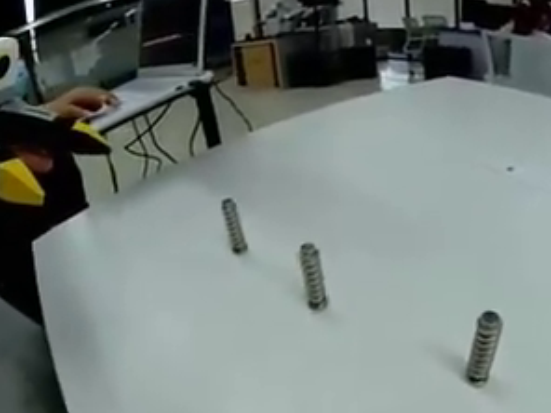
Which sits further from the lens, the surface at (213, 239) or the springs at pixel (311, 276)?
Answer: The surface at (213, 239)
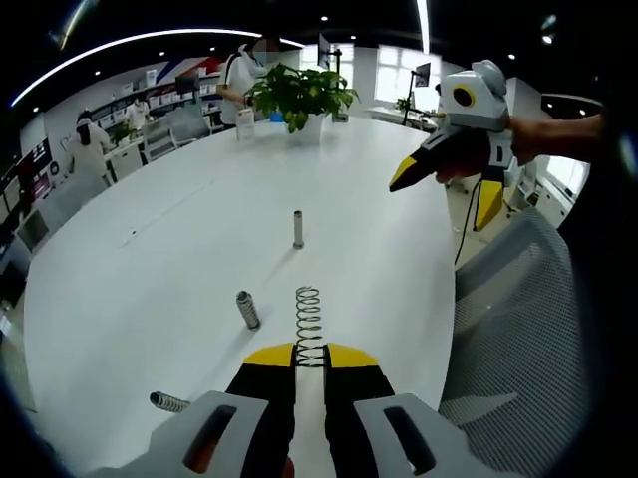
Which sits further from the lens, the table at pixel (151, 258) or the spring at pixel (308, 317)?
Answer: The table
